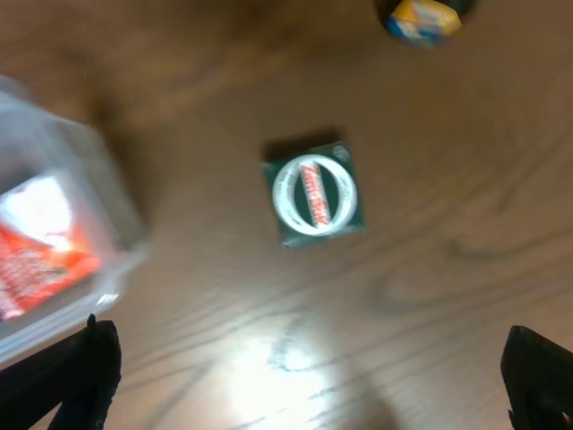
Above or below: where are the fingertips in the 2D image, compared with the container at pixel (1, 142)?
The fingertips appear below the container at pixel (1, 142) in the 2D image.
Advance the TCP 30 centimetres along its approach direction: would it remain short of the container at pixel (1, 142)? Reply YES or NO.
NO
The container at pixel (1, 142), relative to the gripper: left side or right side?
Easy: left.
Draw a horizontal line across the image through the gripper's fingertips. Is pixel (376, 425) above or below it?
In the image, pixel (376, 425) is below the gripper's fingertips.
